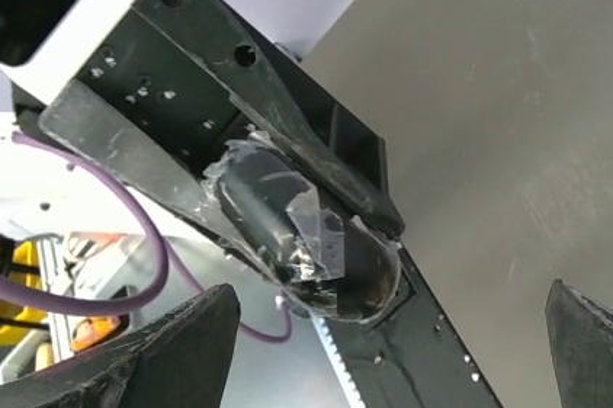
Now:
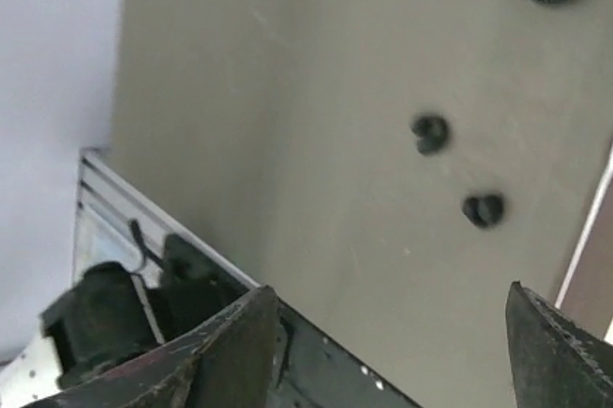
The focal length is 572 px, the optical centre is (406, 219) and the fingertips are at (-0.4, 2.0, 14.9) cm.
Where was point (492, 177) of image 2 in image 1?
out of view
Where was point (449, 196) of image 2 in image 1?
out of view
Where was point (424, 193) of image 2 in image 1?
[612, 250]
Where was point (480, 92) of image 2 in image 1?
out of view
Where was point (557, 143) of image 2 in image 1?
out of view
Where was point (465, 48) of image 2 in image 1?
out of view
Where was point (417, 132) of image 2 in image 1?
out of view
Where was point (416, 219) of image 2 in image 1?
[592, 266]
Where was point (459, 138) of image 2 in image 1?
out of view
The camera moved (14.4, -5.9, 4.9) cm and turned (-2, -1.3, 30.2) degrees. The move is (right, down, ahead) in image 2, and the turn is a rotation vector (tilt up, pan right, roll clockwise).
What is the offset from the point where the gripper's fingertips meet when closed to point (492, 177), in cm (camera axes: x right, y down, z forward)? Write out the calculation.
In image 1: out of view, so can't triangulate
Depth ≈ 35.2 cm
Right of the camera = (x − centre x) × depth ÷ focal length = (492 − 406) × 35.2 ÷ 572 = 5.3 cm
Down from the camera = (y − centre y) × depth ÷ focal length = (177 − 219) × 35.2 ÷ 572 = -2.6 cm
From the fingertips = (right, down, depth) − fingertips = (5.3, -2.6, 35.2) − (-0.4, 2.0, 14.9) = (5.7, -4.6, 20.3) cm
Is that point where the fingertips would close? no
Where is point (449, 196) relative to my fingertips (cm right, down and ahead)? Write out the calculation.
In image 1: out of view, so can't triangulate
Depth ≈ 37.4 cm
Right of the camera = (x − centre x) × depth ÷ focal length = (449 − 406) × 37.4 ÷ 572 = 2.8 cm
Down from the camera = (y − centre y) × depth ÷ focal length = (196 − 219) × 37.4 ÷ 572 = -1.5 cm
From the fingertips = (right, down, depth) − fingertips = (2.8, -1.5, 37.4) − (-0.4, 2.0, 14.9) = (3.2, -3.5, 22.5) cm
Is that point where the fingertips would close? no
